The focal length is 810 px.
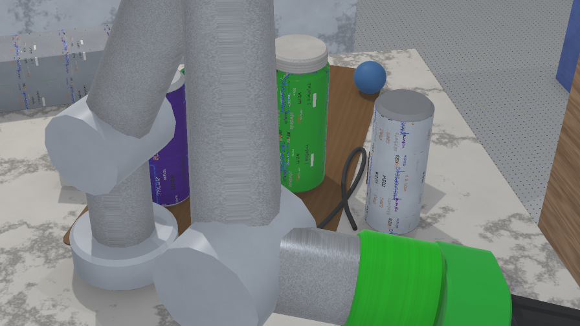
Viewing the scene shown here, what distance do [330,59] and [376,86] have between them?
0.118 m

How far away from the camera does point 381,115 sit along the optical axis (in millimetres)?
706

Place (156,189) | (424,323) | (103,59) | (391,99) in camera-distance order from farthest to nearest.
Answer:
1. (156,189)
2. (391,99)
3. (103,59)
4. (424,323)

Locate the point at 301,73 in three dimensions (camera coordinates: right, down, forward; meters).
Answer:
(0.010, -0.082, 0.743)

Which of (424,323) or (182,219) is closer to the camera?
(424,323)

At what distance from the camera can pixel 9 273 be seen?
71.9 centimetres

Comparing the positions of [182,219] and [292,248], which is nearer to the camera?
[292,248]

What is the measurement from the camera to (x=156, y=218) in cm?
72.9

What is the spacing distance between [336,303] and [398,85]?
58.1 centimetres

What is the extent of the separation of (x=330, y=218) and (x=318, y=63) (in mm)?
151

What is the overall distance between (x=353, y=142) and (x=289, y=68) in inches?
7.42

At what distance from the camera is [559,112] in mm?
2442

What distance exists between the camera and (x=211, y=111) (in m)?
0.469

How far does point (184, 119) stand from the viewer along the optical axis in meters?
0.761

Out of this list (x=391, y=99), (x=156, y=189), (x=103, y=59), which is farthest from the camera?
(x=156, y=189)

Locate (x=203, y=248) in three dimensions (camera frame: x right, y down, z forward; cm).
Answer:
(-4.8, 4.8, 45.1)

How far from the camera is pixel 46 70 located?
933mm

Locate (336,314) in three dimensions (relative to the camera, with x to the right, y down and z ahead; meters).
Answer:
(0.028, 0.090, 0.480)

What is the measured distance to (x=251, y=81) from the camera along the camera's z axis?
0.470 meters

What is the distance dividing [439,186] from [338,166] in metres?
0.108

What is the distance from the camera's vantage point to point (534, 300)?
0.514 meters

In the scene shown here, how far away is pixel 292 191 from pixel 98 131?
0.850 ft
